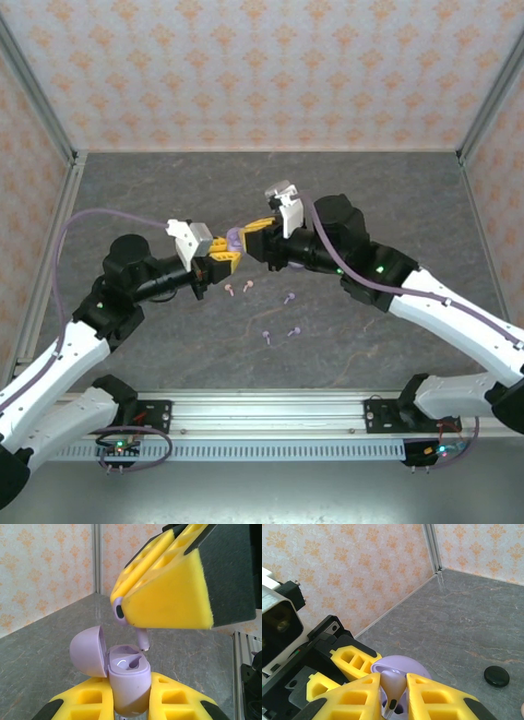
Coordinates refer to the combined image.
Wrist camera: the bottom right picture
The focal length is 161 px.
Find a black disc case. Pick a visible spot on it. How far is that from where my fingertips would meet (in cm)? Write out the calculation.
Where the fingertips would meet: pixel (395, 680), depth ≈ 9.3 cm
Black disc case: pixel (496, 676), depth ≈ 35.4 cm
Forward = object depth - fingertip depth = 35.4 - 9.3 = 26.1 cm
Right of the fingertips ≈ 22.8 cm
Down from the fingertips ≈ 9.0 cm
Total distance = √(forward² + right² + down²) = √(26.1² + 22.8² + 9.0²) = 35.8 cm
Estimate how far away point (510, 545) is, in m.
0.509
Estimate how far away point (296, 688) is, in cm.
11.8
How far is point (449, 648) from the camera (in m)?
0.467
